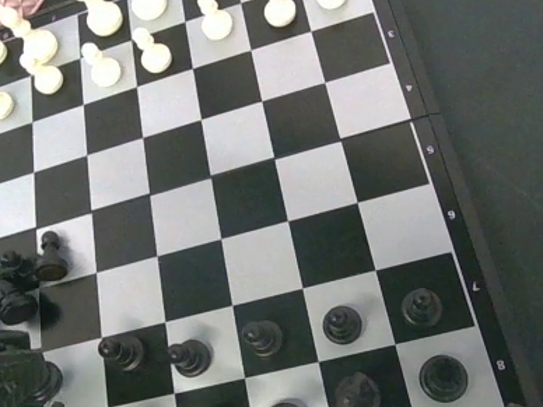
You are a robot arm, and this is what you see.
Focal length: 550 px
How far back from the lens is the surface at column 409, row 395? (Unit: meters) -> 0.205 m
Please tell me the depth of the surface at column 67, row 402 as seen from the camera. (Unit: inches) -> 9.3 in
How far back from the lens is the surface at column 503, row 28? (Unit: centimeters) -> 27.4 cm
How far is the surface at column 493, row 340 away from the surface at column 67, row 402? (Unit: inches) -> 7.2 in
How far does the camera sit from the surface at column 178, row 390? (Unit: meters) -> 0.226 m
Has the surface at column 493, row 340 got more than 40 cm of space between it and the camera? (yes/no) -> No
